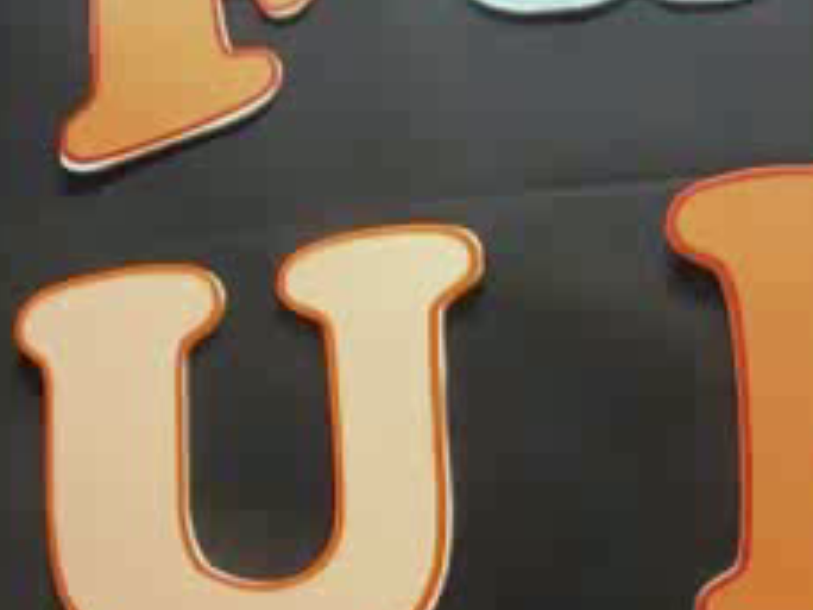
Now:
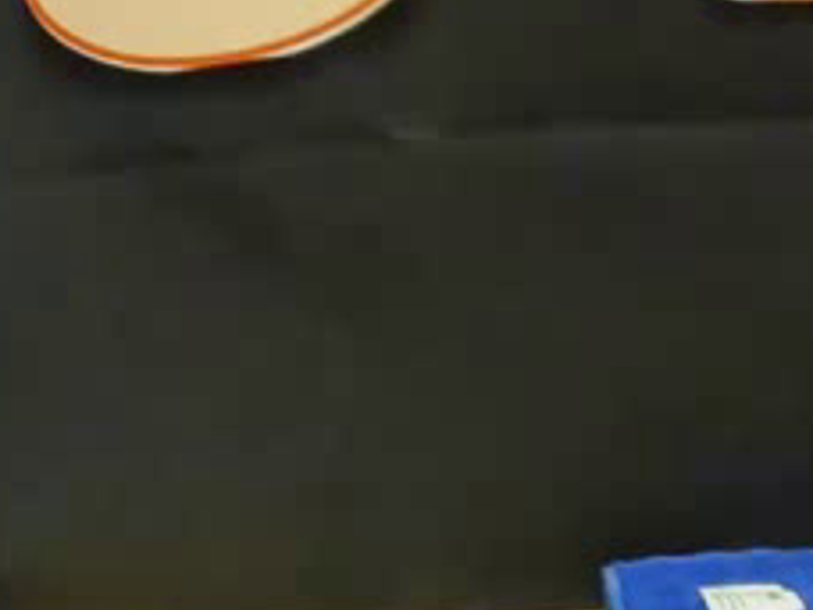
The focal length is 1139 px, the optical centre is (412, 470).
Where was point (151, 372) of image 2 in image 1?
out of view
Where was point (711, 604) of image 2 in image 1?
out of view
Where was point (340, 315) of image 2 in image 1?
out of view
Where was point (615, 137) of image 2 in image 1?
out of view
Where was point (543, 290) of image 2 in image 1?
out of view
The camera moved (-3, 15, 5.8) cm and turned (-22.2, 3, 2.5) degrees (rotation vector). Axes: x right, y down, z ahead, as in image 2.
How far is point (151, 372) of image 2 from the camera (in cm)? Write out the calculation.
In image 1: out of view, so can't triangulate
Estimated depth ~ 72.2 cm
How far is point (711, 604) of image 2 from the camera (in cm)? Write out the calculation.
In image 1: out of view, so can't triangulate
Estimated depth ~ 65.1 cm
